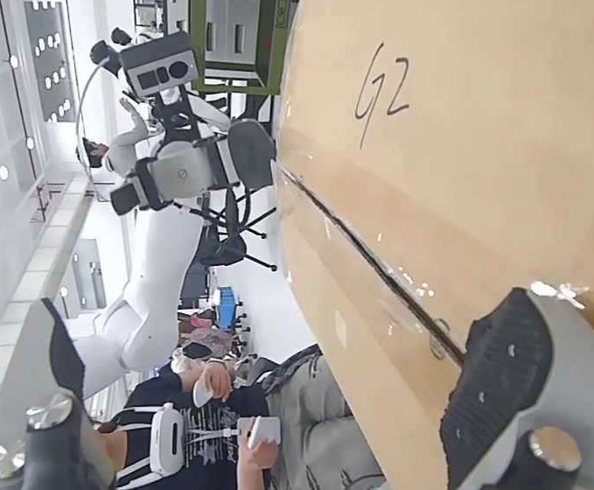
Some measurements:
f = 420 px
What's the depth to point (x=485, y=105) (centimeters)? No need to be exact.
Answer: ~12 centimeters
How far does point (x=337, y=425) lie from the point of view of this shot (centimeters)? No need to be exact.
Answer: ~96 centimeters
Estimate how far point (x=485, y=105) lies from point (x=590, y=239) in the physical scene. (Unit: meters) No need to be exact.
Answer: ~0.05 meters
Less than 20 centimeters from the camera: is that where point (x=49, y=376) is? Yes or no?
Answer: yes
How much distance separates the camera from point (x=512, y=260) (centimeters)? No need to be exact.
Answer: ~11 centimeters
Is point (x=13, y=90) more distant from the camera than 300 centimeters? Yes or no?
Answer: yes
